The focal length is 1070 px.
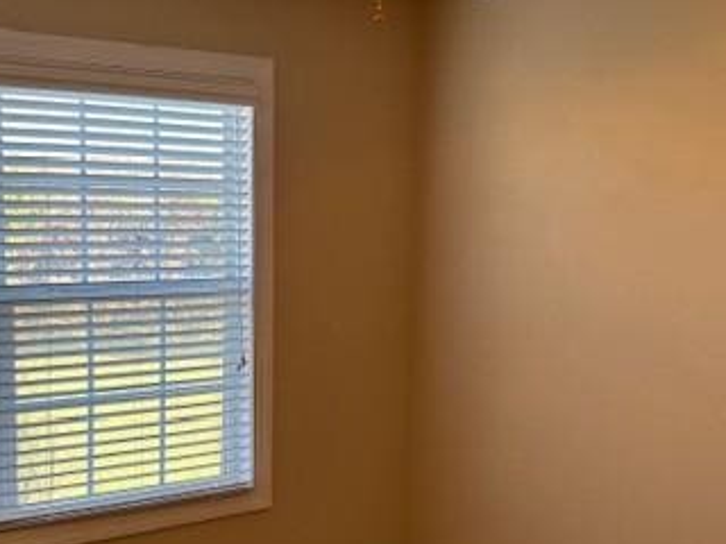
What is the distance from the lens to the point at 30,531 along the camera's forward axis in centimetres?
320

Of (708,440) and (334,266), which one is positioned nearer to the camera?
(708,440)

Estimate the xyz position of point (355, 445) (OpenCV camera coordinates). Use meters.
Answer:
(-0.03, 0.64, 3.90)

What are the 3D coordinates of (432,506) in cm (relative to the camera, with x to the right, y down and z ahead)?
(26, 88, 398)

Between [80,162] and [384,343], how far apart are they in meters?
1.30

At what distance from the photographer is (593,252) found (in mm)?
3337

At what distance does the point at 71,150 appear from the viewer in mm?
3222

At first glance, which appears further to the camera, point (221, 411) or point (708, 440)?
point (221, 411)

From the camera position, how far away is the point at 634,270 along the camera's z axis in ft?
10.5

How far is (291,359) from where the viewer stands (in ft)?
12.1

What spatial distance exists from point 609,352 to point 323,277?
1.04 meters

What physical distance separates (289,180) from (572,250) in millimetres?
980

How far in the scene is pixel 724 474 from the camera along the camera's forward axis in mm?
2978

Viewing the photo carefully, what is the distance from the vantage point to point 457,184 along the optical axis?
3.82m

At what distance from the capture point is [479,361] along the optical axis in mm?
3755

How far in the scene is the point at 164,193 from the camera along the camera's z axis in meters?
3.41

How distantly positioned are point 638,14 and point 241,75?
126cm

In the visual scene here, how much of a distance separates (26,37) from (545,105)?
5.24ft

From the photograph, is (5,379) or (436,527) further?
(436,527)

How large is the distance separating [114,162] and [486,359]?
4.64ft

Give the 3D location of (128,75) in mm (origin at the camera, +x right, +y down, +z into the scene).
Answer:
(-703, -586, 3270)
